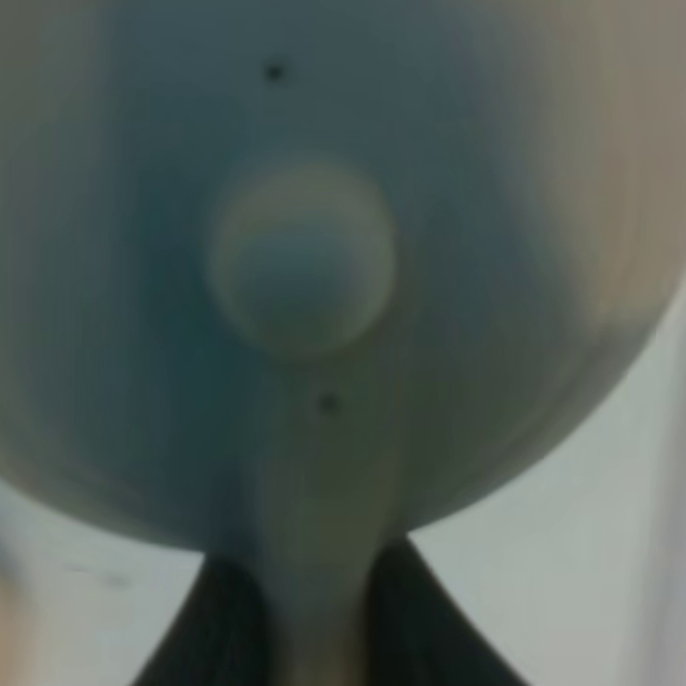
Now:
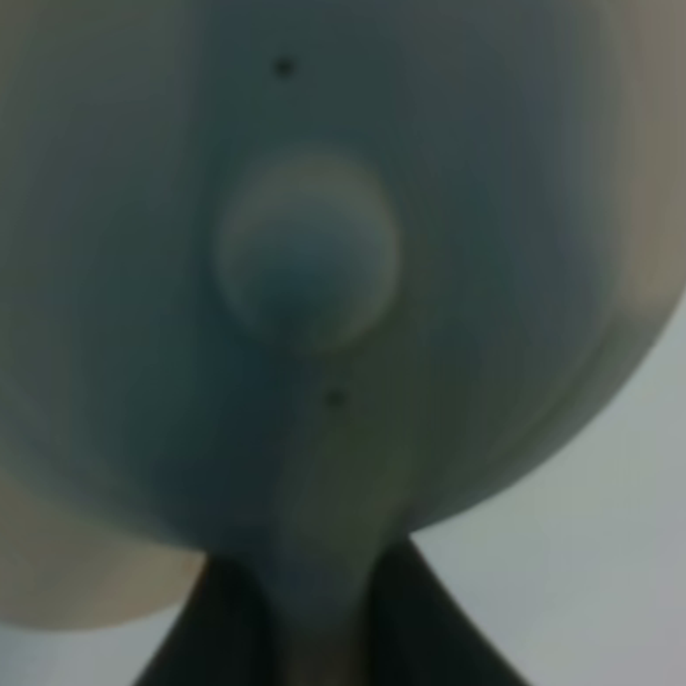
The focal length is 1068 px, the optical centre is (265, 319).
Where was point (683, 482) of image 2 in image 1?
hidden
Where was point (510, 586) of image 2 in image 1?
out of view
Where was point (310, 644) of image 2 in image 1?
moved
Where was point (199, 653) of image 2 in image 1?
on the gripper
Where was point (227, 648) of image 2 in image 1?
on the gripper
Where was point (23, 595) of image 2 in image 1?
out of view
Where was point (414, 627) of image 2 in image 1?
on the gripper
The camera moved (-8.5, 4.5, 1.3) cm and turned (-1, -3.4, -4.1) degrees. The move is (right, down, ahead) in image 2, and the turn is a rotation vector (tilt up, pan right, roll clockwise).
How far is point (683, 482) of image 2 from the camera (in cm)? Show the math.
Match in image 1: hidden, so can't triangulate
Depth by eye ~ 43.6 cm
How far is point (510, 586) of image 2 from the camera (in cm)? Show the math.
Match in image 1: out of view, so can't triangulate
Depth by eye ~ 40.6 cm
